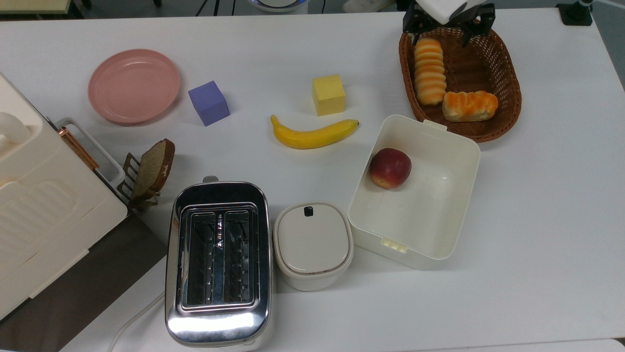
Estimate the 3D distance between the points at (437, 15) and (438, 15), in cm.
0.2
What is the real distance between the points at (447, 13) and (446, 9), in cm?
0.7
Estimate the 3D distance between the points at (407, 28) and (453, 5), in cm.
15.7
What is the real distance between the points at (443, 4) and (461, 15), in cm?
8.3
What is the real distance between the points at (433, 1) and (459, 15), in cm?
8.6
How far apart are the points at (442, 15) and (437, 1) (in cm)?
2.2
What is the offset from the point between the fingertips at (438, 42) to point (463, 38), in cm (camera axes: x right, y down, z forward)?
4.3, -0.3, -1.3
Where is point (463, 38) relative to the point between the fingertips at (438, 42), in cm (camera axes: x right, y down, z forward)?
4.3, -0.4, -1.2
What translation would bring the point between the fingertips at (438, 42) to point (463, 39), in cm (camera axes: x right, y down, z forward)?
4.2, 0.1, -1.8
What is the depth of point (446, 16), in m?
0.63
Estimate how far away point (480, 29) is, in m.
0.78
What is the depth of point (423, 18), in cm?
77.4
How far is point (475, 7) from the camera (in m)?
0.68
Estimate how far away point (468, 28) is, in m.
0.76
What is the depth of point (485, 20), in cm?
74.1
